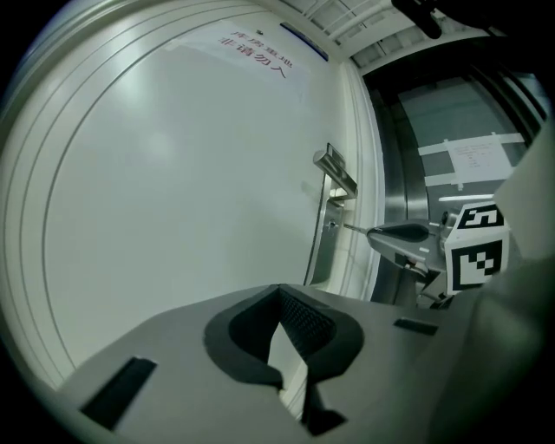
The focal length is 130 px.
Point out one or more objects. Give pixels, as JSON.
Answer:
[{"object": "taped paper sheet", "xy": [477, 156]}, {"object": "dark metal panel", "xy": [407, 156]}]

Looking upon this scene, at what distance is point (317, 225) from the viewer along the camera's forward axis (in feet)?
0.83

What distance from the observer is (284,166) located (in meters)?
0.21

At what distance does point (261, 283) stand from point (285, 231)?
9.0 centimetres

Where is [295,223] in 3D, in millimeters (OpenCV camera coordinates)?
(28, 3, 225)

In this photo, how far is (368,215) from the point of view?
0.30 meters

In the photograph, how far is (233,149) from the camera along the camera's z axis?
0.538 feet

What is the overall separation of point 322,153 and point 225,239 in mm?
175

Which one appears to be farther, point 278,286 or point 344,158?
point 344,158

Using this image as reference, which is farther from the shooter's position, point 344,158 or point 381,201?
point 381,201

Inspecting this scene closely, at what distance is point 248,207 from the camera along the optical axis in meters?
0.18

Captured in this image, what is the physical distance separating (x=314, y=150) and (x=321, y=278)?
0.894ft

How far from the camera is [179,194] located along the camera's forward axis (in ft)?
0.42

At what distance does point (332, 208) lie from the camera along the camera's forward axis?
0.866 ft

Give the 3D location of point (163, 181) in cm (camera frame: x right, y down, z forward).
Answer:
(-13.3, -4.6, 11.8)

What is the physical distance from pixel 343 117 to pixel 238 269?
0.53 metres

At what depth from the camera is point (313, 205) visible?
0.822 ft

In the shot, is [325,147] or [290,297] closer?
[290,297]
